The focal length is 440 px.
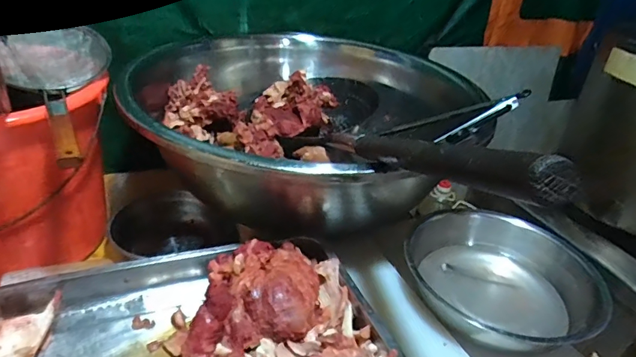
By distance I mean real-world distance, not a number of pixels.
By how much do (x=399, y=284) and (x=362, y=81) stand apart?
0.527m

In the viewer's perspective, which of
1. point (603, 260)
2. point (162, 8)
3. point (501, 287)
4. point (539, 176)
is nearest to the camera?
point (539, 176)

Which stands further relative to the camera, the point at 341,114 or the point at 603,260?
the point at 603,260

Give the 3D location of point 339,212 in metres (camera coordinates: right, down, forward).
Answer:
(0.036, 0.056, 0.712)

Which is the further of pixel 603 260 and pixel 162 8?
pixel 603 260

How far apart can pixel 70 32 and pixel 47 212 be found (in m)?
0.329

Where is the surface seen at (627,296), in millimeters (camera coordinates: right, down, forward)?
(830, 318, 1170)

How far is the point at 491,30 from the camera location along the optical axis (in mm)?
1763

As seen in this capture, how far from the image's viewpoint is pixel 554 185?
26.7cm

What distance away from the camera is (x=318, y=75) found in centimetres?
113.0

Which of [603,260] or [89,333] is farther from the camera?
[603,260]

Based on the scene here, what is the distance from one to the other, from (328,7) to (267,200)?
776 mm

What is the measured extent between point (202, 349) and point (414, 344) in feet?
0.958

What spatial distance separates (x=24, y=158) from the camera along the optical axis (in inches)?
25.23

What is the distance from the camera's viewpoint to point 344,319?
555mm

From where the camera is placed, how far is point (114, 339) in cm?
54.7

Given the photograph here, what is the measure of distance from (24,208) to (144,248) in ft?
0.770

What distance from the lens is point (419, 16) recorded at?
4.791 ft

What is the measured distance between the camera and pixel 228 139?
0.873 metres

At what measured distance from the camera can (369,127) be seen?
1066mm

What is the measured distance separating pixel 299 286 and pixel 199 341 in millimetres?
135

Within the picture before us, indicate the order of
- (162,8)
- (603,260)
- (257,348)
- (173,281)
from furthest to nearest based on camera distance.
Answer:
(603,260) > (162,8) > (173,281) > (257,348)

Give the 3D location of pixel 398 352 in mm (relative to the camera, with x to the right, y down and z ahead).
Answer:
(92, 200, 502)
